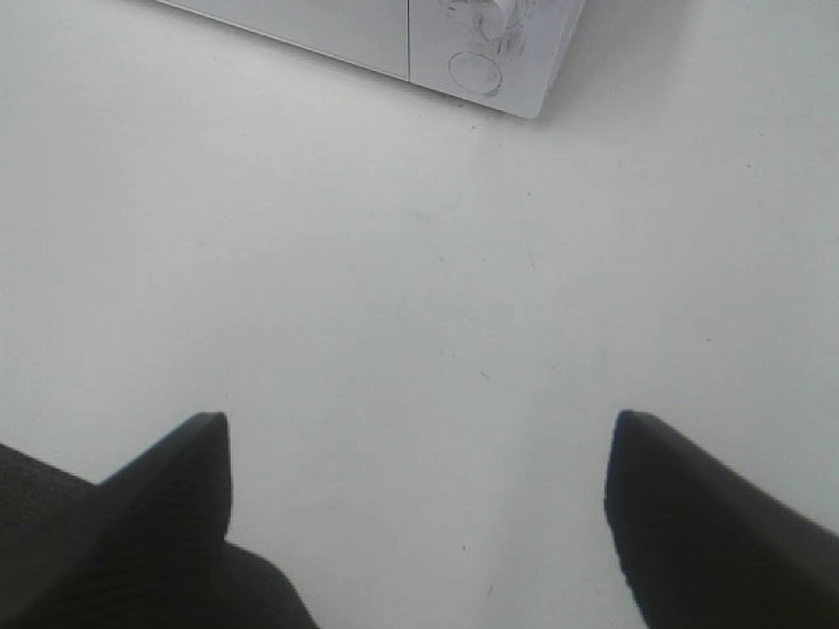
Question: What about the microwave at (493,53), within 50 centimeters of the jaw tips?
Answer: yes

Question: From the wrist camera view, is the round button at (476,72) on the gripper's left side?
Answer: no

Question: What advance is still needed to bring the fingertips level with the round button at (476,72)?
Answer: 35 centimeters forward.

